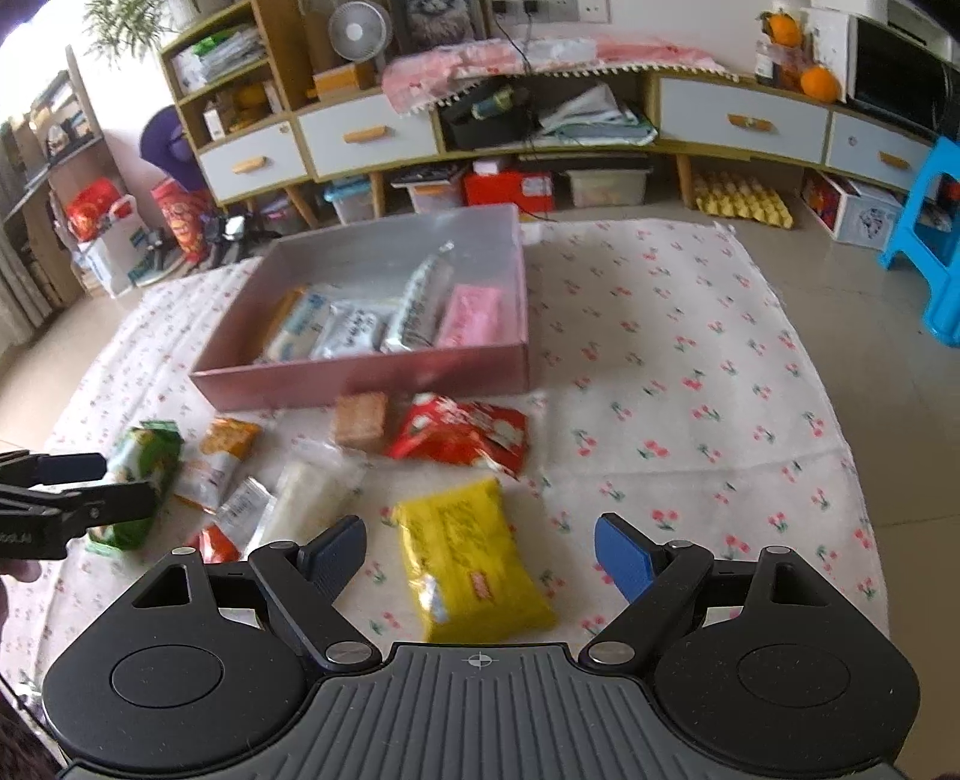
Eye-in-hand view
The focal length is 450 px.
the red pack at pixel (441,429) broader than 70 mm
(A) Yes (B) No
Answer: B
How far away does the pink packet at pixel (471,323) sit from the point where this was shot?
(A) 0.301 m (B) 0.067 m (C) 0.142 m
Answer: A
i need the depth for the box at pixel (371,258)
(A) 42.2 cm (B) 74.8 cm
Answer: A
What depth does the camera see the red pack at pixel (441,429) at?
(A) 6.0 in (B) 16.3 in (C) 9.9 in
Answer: C
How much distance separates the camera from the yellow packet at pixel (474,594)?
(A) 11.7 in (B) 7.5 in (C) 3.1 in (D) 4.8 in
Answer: B
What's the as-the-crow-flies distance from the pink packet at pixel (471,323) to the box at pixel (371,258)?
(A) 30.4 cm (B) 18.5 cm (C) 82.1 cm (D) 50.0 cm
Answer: B
